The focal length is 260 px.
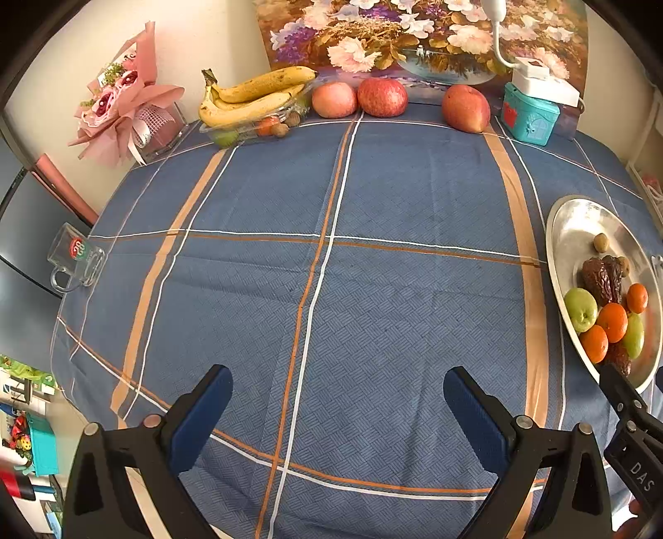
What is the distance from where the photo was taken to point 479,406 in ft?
0.24

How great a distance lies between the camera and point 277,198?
278 mm

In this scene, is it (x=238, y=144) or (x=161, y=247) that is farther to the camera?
(x=238, y=144)

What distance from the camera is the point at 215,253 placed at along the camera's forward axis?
0.857 ft

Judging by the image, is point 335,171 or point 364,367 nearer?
point 364,367

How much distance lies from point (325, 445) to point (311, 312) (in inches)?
4.31

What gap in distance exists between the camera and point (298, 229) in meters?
0.25

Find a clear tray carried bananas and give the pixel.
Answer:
[252,97]

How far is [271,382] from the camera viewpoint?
0.19m

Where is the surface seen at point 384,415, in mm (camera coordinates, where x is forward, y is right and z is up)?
(170, 36, -92)

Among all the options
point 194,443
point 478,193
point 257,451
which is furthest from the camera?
point 478,193

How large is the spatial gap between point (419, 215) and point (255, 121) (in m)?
0.28

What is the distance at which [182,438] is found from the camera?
0.06 m

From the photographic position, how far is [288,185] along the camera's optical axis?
0.28 metres

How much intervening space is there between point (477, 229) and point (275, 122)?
31.2 centimetres

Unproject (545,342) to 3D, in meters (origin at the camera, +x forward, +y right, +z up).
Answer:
(0.163, 0.183, -0.044)

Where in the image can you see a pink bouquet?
[124,108]

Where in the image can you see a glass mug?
[77, 261]

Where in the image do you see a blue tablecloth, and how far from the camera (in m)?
[332,269], 0.227 m

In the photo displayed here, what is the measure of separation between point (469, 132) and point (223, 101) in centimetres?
40.3

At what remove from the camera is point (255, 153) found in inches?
13.04
